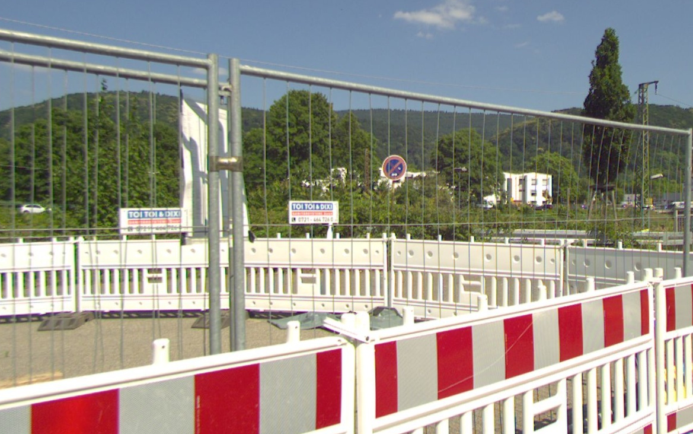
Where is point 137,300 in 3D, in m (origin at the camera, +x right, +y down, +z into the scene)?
(-2.78, 1.07, 8.36)

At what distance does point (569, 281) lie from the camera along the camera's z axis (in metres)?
6.22

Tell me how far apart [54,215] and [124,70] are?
13.1 m

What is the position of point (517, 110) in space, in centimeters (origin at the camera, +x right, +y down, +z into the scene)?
(91, -55, 304)

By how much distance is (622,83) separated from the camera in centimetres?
1542

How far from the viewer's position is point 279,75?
244cm

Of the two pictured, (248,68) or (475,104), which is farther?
(475,104)

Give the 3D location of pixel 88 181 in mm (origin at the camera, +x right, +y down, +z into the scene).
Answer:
(-5893, -801, 14307)

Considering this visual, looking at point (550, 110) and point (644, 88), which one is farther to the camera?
point (644, 88)

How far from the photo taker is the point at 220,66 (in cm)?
229

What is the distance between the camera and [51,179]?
1478 centimetres

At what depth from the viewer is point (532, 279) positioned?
650 cm

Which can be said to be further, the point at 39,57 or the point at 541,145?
the point at 541,145

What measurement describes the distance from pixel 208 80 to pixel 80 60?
46 centimetres

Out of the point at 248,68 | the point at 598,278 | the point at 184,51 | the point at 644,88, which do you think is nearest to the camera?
the point at 184,51

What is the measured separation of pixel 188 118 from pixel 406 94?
94 centimetres

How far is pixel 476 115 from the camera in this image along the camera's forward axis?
2.88m

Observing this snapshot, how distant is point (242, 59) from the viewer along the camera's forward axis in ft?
7.98

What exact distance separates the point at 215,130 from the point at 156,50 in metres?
0.51

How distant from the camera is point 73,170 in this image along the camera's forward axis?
14460mm

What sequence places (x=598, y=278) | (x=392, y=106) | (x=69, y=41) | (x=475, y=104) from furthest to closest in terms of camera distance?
1. (x=598, y=278)
2. (x=475, y=104)
3. (x=392, y=106)
4. (x=69, y=41)

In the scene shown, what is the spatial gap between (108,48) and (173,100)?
0.46m

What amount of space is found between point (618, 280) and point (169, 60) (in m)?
5.15
